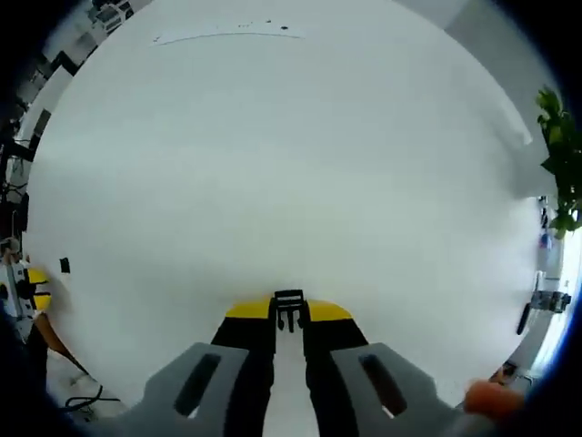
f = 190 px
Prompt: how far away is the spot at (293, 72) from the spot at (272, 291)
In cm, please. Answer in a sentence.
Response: The distance of the spot at (272, 291) from the spot at (293, 72) is about 20.5 centimeters.

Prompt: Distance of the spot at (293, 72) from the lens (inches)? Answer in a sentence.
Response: The distance from the camera to the spot at (293, 72) is 6.1 inches.

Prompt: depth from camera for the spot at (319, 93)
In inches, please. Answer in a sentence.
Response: From the lens, the spot at (319, 93) is about 6.1 inches away.

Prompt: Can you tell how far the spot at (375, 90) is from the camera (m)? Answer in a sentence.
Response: The spot at (375, 90) has a depth from the camera of 0.161 meters.

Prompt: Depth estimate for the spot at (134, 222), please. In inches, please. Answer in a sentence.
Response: The spot at (134, 222) has a depth from the camera of 5.2 inches.

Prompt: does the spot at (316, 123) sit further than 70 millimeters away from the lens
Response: yes

